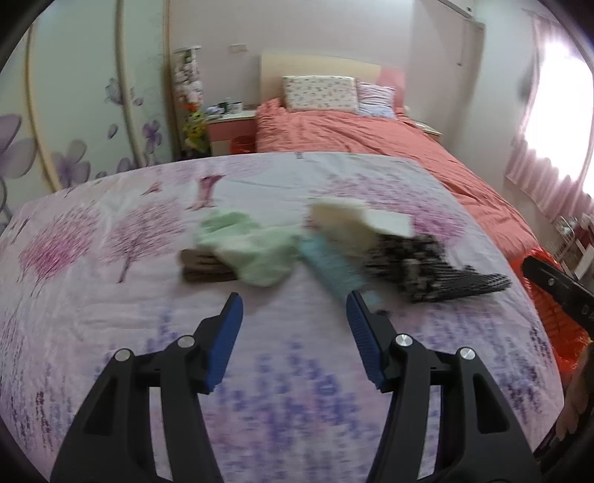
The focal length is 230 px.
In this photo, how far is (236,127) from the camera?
1.673 metres

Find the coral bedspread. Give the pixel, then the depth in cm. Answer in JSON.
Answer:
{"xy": [371, 137], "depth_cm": 135.5}

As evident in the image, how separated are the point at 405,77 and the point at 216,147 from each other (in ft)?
6.950

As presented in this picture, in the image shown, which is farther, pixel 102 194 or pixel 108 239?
pixel 102 194

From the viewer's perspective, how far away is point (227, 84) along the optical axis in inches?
65.87

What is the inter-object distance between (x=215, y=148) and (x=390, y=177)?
5.907 ft

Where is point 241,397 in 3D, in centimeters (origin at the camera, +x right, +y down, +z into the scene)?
(-3.9, 10.7, 13.0)

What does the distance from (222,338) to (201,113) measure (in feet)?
7.036

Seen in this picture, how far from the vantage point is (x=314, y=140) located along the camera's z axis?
1180 mm

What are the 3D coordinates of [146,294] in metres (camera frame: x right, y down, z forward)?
(-0.143, 0.049, 0.181)

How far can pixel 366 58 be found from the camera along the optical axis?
5.403 feet

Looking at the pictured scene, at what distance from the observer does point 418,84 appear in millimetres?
1845

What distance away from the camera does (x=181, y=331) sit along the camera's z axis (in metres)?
0.160

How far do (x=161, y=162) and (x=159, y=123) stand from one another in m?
0.357

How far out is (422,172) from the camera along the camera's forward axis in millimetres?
403

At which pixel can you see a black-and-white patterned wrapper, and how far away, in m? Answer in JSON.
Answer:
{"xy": [419, 263], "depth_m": 0.172}

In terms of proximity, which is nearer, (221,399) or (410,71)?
(221,399)

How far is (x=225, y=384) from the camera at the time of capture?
136mm

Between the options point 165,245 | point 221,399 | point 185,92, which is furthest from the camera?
point 185,92
